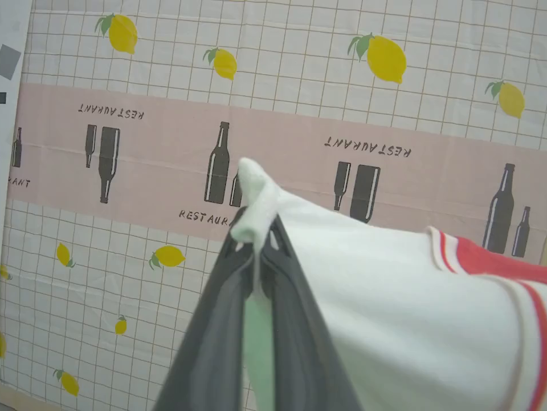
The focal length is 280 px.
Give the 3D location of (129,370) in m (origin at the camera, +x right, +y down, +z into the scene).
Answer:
(-0.365, 0.422, 0.687)

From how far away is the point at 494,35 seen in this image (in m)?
0.60

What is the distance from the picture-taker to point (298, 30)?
604 mm

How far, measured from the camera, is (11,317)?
69.8cm

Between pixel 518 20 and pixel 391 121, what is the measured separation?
13.40 inches

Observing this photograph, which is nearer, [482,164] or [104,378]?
[482,164]

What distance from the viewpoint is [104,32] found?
613 millimetres

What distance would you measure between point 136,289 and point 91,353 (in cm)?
22.6

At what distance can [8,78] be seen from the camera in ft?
2.06

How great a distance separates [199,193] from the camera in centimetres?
63.9

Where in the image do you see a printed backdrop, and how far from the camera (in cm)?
[282,85], 61.4 cm

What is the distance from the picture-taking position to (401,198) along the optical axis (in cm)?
62.3

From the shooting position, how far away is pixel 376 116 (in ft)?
2.01

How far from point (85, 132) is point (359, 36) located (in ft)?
2.19

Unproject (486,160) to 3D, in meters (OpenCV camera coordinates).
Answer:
(0.442, -0.095, 0.613)

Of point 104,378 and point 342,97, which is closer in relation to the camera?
point 342,97

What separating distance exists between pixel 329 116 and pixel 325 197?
0.576ft

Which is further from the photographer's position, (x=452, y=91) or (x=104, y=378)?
(x=104, y=378)

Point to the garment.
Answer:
(395, 308)
